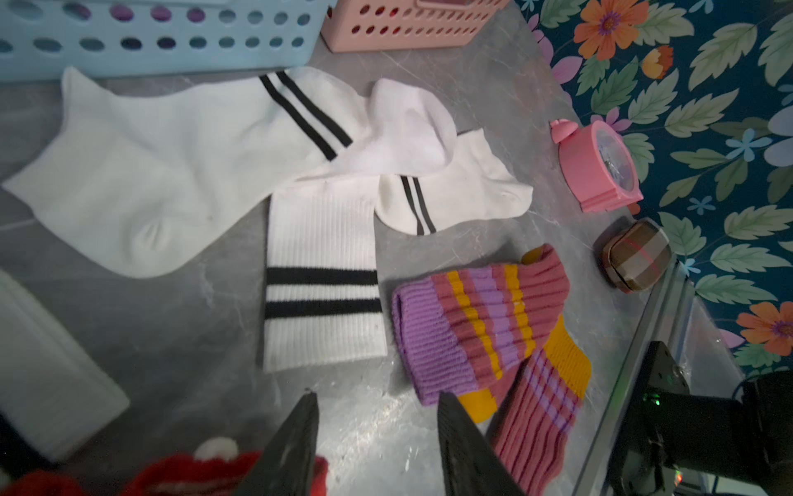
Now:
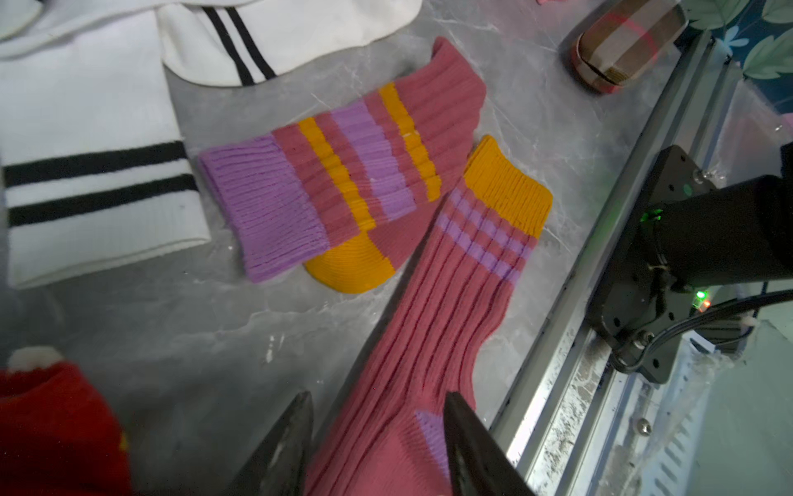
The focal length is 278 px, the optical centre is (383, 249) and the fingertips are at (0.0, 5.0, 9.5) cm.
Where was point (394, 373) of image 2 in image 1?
out of view
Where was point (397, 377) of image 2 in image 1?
out of view
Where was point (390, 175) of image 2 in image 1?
[505, 332]
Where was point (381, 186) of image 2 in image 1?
[500, 340]
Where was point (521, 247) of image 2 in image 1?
[572, 405]
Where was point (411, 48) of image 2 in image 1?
[510, 227]
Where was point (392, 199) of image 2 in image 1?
[507, 352]
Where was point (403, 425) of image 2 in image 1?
out of view
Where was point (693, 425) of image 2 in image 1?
out of view
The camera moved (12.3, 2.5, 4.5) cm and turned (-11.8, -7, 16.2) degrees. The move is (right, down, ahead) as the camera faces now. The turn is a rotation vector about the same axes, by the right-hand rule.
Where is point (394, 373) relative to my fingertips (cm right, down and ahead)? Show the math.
Same point in image 1: out of view, so can't triangulate
Estimated depth: about 15.1 cm
Right of the camera: about 0.6 cm
Down from the camera: about 6.3 cm
From the fingertips = (right, down, depth) - fingertips = (0.6, 6.3, 15.1) - (0.0, 5.0, 9.5) = (0.6, 1.3, 5.6) cm
Between the fingers? no
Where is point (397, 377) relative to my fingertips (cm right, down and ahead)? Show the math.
Same point in image 1: out of view, so can't triangulate
Estimated depth: about 15.0 cm
Right of the camera: about 0.7 cm
Down from the camera: about 6.5 cm
From the fingertips = (right, down, depth) - fingertips = (0.7, 6.5, 15.0) - (0.0, 5.0, 9.5) = (0.7, 1.5, 5.5) cm
Between the fingers? no
